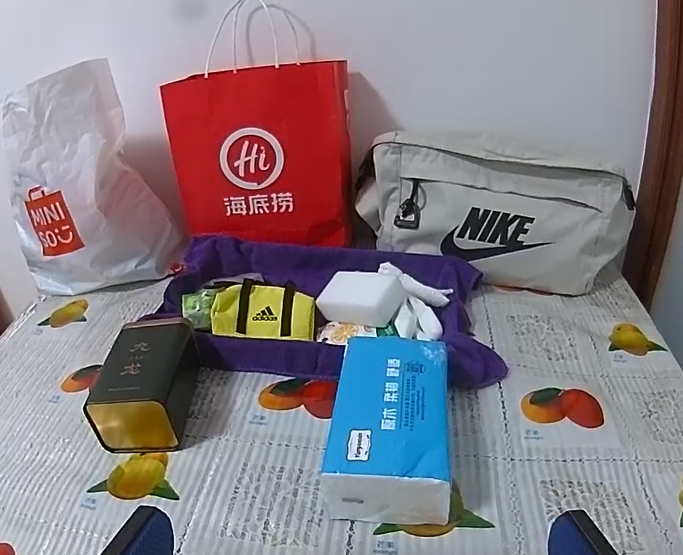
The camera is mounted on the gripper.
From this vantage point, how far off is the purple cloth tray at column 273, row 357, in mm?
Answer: 463 mm
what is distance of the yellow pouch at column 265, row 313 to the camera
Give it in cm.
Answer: 50.4 cm
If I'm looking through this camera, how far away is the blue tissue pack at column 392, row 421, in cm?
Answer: 32.6 cm
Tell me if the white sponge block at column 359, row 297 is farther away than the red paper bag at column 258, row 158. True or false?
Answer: false
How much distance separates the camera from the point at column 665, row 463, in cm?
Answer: 33.4 cm
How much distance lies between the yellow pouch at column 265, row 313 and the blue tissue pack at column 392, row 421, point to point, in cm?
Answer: 22.1 cm
